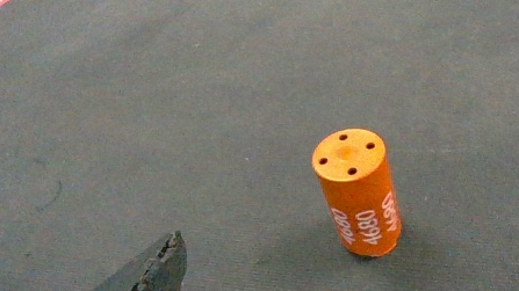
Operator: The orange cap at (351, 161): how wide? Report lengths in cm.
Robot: Just about 4.1 cm.
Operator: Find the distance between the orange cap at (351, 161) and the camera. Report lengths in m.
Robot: 0.275 m from the camera.
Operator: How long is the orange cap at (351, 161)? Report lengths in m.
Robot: About 0.087 m.
